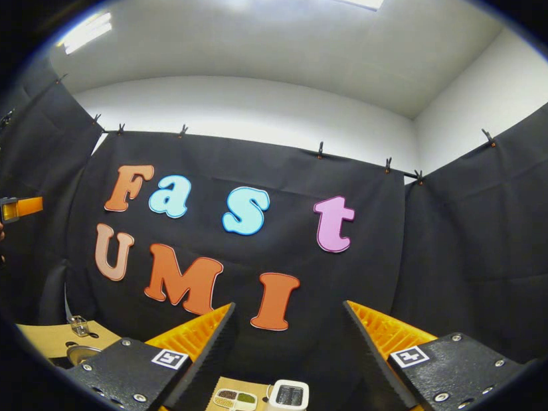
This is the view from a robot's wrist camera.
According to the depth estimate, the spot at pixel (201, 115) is 1998 millimeters from the camera.
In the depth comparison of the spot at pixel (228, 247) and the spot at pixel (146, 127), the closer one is the spot at pixel (228, 247).
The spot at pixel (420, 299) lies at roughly 720 millimeters from the camera.
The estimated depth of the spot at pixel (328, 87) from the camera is 2154 millimeters.
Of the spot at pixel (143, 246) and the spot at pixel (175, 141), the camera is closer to the spot at pixel (143, 246).
